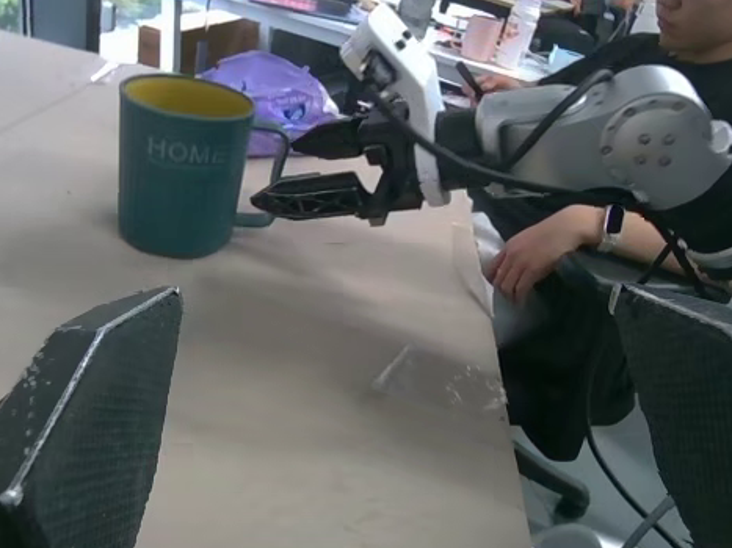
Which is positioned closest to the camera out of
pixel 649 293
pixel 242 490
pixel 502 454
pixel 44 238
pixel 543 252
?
pixel 649 293

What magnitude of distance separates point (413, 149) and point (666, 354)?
27.0 centimetres

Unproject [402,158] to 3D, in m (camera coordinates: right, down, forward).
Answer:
(0.020, -0.065, 0.353)

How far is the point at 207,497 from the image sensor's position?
0.244m

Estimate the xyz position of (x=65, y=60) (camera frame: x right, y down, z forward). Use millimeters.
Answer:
(-321, -229, 649)

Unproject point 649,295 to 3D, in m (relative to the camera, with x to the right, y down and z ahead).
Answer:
(0.043, 0.003, 0.095)

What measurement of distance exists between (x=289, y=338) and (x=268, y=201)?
102 millimetres

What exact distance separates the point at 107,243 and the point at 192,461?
17.7cm

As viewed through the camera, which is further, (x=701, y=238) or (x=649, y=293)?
(x=701, y=238)

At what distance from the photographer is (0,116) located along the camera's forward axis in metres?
0.492

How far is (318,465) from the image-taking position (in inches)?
10.65

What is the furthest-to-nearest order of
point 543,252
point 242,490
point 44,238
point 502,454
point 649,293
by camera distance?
point 543,252, point 44,238, point 502,454, point 242,490, point 649,293

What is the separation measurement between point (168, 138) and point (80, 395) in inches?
11.73

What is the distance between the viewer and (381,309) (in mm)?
385

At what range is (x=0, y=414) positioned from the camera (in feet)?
0.200

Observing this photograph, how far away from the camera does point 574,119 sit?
313 millimetres

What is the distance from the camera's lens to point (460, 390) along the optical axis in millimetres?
335

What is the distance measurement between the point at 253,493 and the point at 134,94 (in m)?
0.245

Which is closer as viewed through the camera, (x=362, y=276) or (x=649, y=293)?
(x=649, y=293)

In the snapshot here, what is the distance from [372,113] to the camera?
0.357 metres

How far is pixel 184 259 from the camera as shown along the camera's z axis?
38.3cm

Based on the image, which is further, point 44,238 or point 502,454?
point 44,238

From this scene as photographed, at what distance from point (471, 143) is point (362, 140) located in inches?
2.50
